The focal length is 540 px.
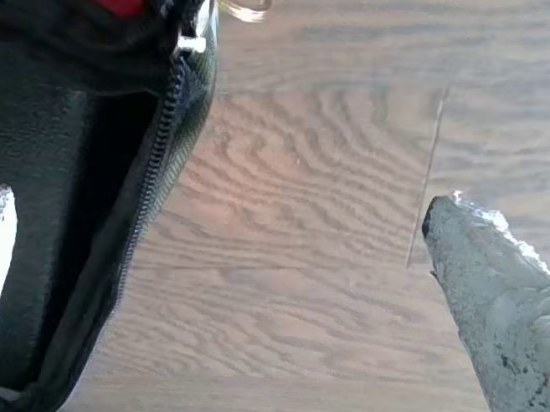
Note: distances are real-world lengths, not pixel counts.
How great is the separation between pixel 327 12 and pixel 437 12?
0.049m

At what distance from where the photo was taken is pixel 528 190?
33.2 centimetres

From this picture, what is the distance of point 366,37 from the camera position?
0.272 metres

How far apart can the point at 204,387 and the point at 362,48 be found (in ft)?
1.005

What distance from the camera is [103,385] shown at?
0.448 m

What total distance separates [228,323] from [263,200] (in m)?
0.116

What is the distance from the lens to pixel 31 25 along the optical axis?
4.71 inches

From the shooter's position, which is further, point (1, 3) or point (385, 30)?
point (385, 30)

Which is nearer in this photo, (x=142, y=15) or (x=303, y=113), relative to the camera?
(x=142, y=15)

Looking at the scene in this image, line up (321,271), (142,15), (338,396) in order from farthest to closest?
(338,396) → (321,271) → (142,15)

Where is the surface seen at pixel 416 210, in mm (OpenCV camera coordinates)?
(81, 3, 338)

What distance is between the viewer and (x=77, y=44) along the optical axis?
0.120m

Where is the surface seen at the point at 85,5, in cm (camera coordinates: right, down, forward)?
(-4.2, -4.5, 11.8)

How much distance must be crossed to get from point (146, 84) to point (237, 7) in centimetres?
15.4

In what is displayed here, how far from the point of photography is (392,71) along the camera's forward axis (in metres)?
0.284

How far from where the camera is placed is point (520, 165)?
1.051 ft

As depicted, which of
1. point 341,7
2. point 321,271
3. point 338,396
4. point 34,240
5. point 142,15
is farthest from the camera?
point 338,396

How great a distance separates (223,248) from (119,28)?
0.244m

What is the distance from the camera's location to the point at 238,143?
1.000 feet

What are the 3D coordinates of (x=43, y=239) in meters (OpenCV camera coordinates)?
(-0.074, 0.011, 0.164)

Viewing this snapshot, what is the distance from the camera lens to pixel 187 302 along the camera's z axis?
383 millimetres

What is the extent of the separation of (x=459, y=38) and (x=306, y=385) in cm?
29.1

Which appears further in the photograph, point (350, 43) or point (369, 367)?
point (369, 367)
